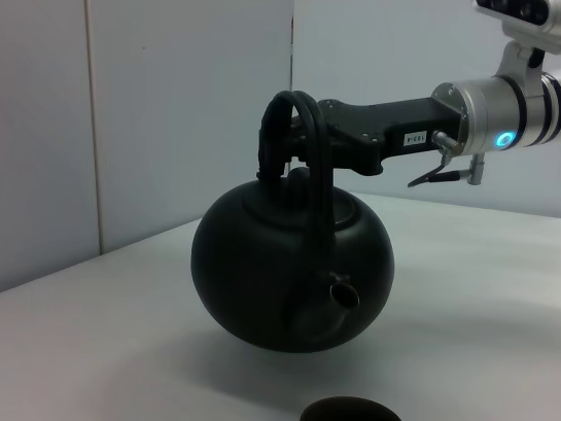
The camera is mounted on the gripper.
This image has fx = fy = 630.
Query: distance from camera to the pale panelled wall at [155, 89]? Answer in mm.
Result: About 681 millimetres from the camera.
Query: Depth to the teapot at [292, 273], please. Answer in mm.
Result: It's about 330 millimetres away.
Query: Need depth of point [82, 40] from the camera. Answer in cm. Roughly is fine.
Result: 58 centimetres from the camera.
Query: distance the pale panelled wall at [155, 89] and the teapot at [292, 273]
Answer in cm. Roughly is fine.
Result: Just about 41 centimetres.
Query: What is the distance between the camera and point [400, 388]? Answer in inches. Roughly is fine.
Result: Around 16 inches.
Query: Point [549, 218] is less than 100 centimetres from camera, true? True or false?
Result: True
